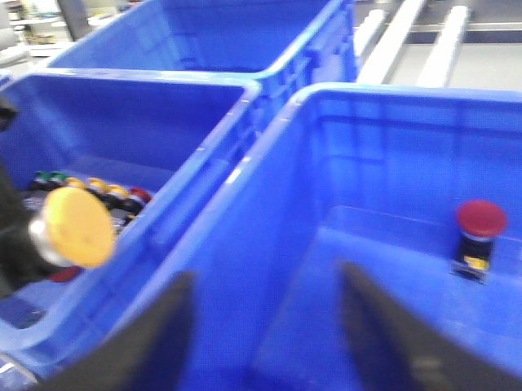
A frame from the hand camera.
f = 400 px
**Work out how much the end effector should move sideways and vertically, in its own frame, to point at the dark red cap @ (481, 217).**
right: 17.8 cm and down: 6.7 cm

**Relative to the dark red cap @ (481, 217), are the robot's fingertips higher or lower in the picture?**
lower

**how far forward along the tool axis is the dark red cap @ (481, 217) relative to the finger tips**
19.6 cm

